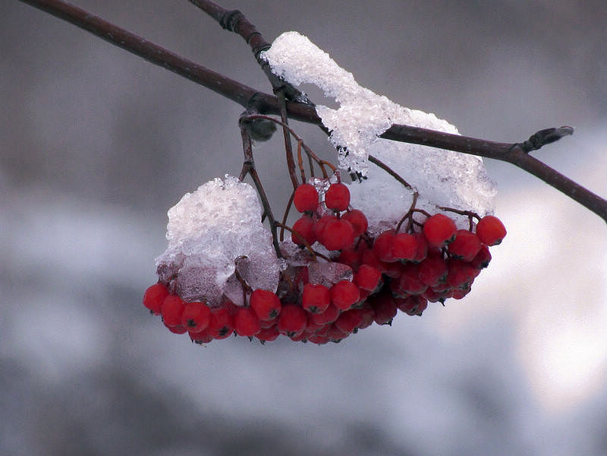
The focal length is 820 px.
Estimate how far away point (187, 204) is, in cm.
25.4
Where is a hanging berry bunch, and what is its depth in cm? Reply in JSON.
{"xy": [307, 261], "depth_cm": 25.0}
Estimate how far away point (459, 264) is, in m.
0.254
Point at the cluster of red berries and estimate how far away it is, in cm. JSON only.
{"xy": [356, 286], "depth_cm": 24.1}
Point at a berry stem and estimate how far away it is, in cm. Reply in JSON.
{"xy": [258, 185], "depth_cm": 25.4}
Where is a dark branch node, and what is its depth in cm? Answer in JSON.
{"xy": [544, 138], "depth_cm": 23.9}
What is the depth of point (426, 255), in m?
0.247
